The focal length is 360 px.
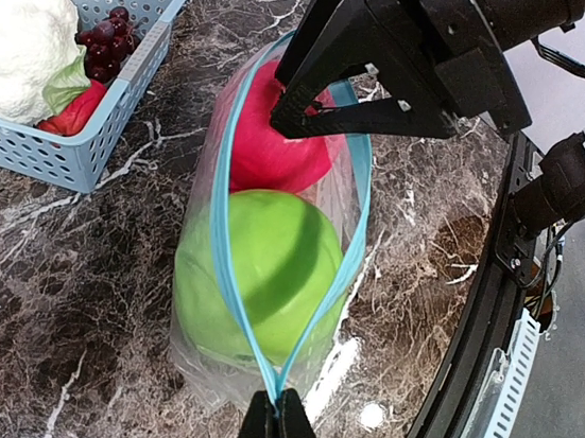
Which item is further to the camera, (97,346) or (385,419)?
(385,419)

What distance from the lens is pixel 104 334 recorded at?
0.224m

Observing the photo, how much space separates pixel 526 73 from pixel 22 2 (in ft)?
2.146

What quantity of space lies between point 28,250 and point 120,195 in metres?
0.089

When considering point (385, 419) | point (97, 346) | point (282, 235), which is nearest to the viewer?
point (282, 235)

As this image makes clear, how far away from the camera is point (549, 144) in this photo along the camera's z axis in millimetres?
541

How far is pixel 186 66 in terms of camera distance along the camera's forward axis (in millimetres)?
356

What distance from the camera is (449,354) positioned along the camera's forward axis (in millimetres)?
308

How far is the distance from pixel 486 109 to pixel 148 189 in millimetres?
256

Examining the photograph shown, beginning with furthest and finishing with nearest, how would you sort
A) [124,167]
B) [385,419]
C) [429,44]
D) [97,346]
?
[124,167], [385,419], [97,346], [429,44]

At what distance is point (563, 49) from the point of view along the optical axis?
1.345 ft

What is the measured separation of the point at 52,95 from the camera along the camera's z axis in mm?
174

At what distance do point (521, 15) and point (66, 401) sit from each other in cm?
31.5

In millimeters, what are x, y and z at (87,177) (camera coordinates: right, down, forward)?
(-151, -30, 238)

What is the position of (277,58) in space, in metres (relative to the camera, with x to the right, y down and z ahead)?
(-0.007, -0.087, 0.186)

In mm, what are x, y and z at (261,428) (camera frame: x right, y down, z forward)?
(-6, 47, 71)

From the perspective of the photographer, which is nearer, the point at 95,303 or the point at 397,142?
the point at 95,303

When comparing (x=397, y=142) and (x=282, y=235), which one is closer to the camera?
(x=282, y=235)

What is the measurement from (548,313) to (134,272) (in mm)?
469

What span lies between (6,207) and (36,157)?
6.1 cm

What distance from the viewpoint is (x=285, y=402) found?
82mm

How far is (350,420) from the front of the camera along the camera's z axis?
0.254m

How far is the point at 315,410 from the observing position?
249mm
